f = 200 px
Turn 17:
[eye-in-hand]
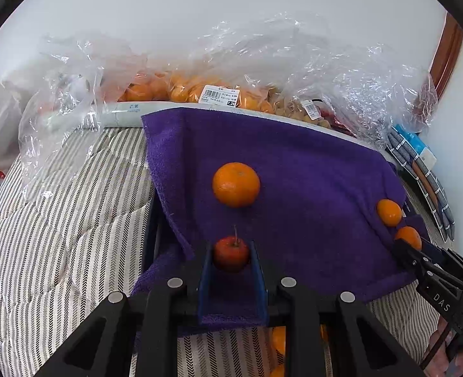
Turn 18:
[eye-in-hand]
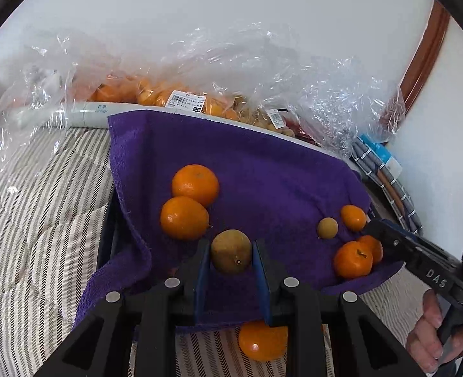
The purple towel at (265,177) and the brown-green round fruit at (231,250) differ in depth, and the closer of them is the brown-green round fruit.
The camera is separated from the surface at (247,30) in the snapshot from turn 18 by twenty-eight centimetres.
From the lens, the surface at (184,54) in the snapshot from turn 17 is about twenty-eight centimetres away.
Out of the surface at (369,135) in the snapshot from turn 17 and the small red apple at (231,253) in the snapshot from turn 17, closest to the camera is the small red apple at (231,253) in the snapshot from turn 17.
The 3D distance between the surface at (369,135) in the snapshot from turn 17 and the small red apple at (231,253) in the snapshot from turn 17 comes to thirty-three centimetres.
